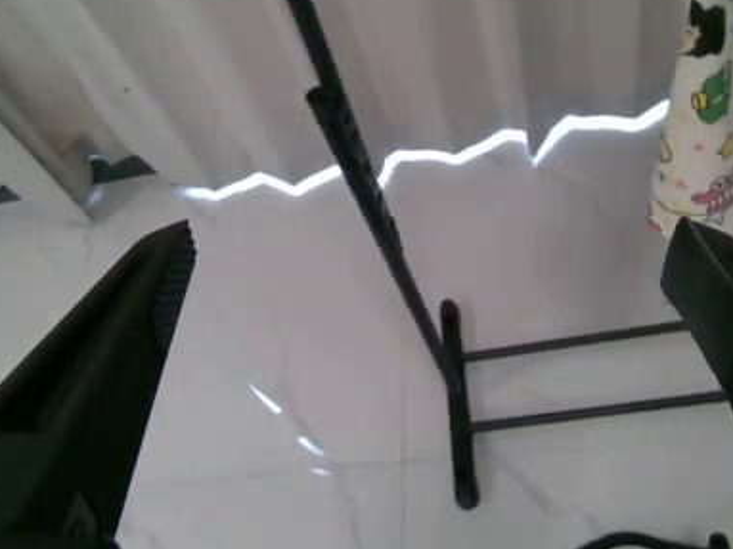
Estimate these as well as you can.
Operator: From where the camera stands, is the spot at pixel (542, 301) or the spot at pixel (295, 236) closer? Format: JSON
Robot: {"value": "spot at pixel (542, 301)"}
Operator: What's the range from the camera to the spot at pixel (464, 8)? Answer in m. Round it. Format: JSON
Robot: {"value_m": 1.2}
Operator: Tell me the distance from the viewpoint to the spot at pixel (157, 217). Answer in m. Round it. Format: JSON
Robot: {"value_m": 1.6}
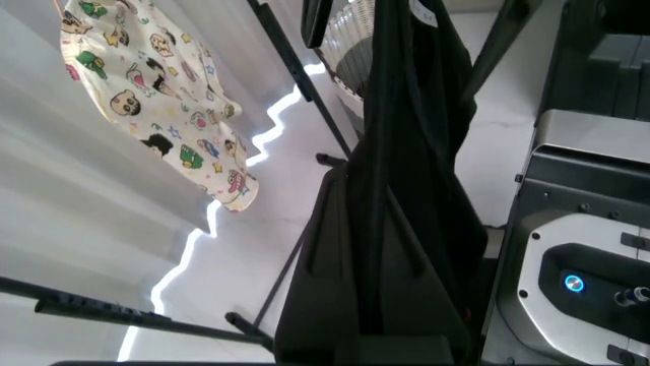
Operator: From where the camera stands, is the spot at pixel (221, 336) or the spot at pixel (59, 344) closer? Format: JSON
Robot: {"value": "spot at pixel (221, 336)"}
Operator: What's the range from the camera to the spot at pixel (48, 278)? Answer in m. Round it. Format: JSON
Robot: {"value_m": 1.1}
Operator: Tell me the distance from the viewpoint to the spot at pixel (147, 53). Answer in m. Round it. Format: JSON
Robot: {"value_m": 0.6}
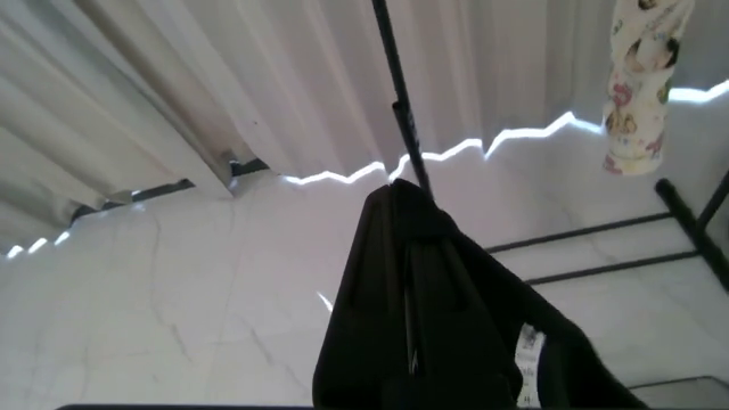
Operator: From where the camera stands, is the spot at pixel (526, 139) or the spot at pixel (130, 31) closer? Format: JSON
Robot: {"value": "spot at pixel (130, 31)"}
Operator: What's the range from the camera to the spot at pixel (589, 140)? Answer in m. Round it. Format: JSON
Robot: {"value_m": 1.4}
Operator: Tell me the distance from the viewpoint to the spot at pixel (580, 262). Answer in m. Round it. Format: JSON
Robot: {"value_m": 1.1}
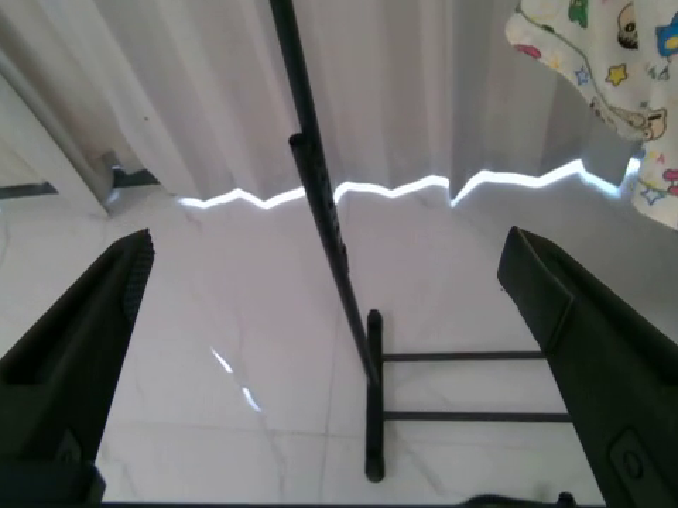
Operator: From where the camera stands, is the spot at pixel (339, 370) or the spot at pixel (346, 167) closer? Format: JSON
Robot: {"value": "spot at pixel (339, 370)"}
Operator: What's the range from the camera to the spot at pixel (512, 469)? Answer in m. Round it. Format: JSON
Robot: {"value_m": 1.0}
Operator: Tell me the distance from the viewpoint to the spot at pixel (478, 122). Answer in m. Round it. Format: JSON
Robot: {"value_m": 1.2}
